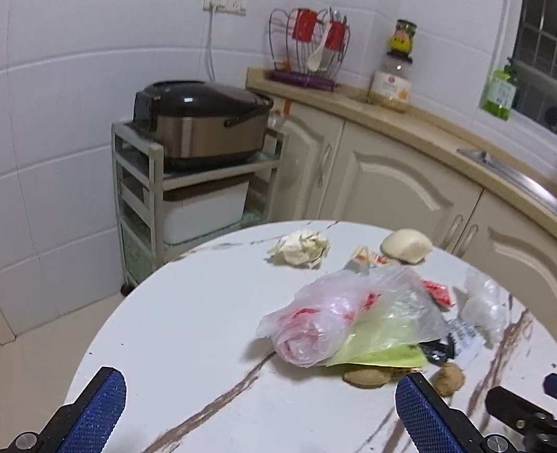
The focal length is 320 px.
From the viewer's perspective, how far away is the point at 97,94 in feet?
2.650

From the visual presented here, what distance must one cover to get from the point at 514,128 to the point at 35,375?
1.958 m

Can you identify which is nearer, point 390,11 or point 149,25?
point 149,25

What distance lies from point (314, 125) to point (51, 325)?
1.170 meters

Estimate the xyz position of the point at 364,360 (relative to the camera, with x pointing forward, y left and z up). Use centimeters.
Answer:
(24.9, -7.1, -10.6)

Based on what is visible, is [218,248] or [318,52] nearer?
[218,248]

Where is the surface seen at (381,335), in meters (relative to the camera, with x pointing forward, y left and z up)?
(0.257, -0.087, -0.088)

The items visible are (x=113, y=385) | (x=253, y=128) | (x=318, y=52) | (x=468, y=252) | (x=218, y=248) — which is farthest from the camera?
(x=318, y=52)

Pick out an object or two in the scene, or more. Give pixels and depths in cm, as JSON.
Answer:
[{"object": "rice cooker", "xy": [202, 123], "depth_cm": 79.4}, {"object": "sink", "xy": [528, 173], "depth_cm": 101.0}, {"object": "grey trolley", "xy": [155, 209], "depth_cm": 83.8}, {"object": "round white marble table", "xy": [207, 437], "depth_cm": 19.4}, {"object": "crumpled tissue", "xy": [300, 248], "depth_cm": 38.1}, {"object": "pale bun", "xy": [406, 245], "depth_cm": 43.9}]

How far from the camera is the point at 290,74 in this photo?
1.129 m

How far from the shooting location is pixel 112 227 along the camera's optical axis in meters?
1.053

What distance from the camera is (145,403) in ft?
0.676

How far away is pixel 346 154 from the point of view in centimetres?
97.3

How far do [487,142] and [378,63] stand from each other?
537 mm

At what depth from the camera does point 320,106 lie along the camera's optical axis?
985 mm

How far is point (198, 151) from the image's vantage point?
0.827 meters

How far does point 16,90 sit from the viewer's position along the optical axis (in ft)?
2.038

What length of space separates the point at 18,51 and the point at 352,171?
3.308 feet
